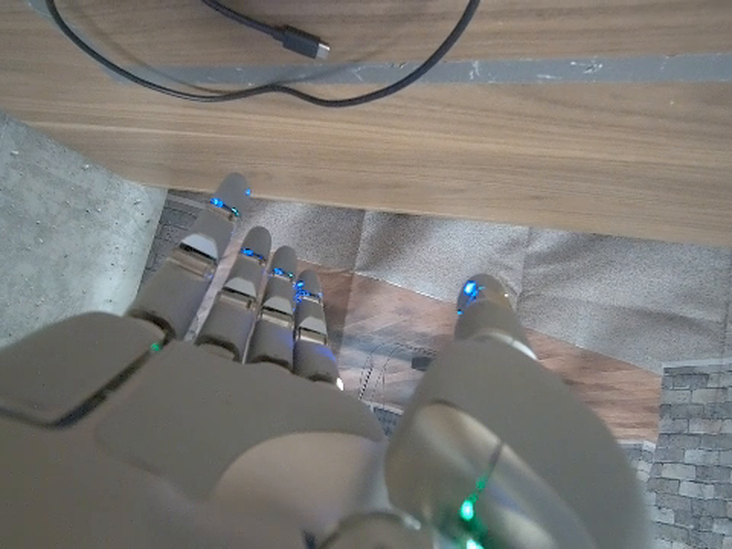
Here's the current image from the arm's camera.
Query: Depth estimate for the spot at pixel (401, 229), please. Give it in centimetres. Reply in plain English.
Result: It's roughly 47.4 cm from the lens.
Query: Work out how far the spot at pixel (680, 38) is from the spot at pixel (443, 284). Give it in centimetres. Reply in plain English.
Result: The distance is about 31.6 cm.
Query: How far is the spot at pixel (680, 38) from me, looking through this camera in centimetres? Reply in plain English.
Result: That's 18.1 cm.
